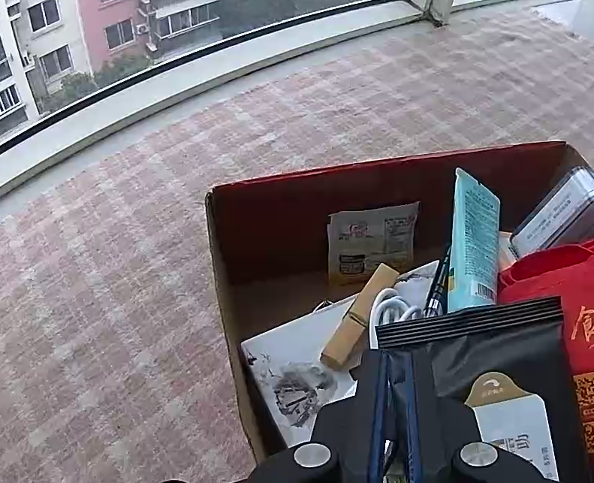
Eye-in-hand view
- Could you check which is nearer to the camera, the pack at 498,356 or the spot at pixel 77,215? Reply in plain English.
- Comparing the pack at 498,356 and the spot at pixel 77,215, the smaller distance from the camera belongs to the pack at 498,356.
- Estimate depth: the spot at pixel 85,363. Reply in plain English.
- The camera is separated from the spot at pixel 85,363 by 28.4cm.
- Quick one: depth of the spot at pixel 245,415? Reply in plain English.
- Seen from the camera, the spot at pixel 245,415 lies at a depth of 18.5cm.
